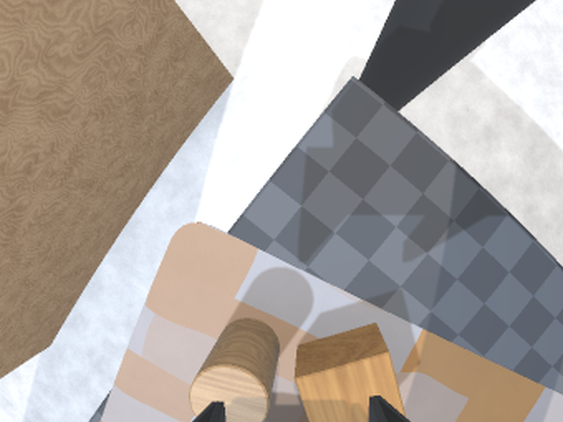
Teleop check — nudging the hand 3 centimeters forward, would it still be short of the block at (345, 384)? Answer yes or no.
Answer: yes
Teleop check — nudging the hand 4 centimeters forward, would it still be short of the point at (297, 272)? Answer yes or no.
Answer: yes
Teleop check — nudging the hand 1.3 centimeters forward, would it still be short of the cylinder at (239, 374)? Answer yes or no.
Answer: yes
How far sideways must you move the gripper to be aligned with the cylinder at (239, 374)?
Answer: left: 2.3 centimeters
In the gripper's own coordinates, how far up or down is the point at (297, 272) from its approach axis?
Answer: up: 2.9 centimeters
